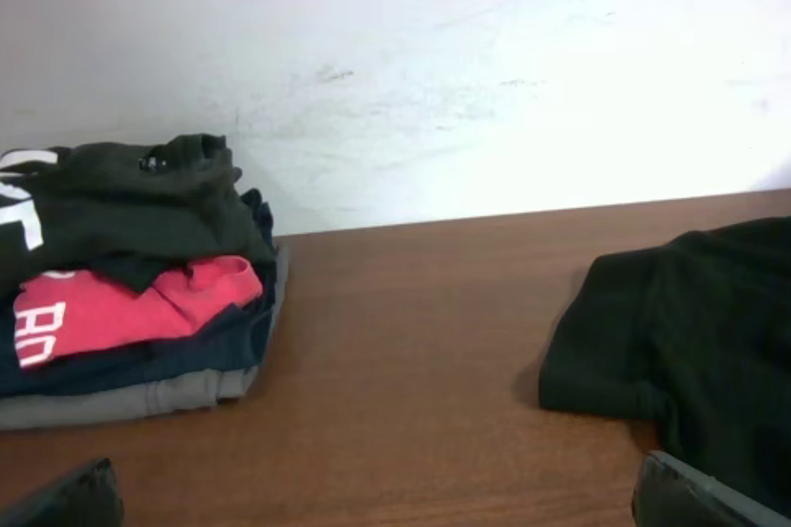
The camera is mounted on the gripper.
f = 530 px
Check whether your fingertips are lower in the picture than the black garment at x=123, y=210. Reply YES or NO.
YES.
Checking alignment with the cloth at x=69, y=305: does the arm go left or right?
I'd say left.
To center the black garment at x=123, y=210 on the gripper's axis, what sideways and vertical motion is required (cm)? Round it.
You'd move 18 cm to the left and 4 cm down.
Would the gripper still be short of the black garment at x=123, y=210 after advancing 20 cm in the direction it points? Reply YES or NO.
YES
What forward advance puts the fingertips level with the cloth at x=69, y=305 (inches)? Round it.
It's 10 in.
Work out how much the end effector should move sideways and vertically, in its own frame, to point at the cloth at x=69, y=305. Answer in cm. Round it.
The alignment correction needed for the cloth at x=69, y=305 in the tool frame is 21 cm to the left and 9 cm down.
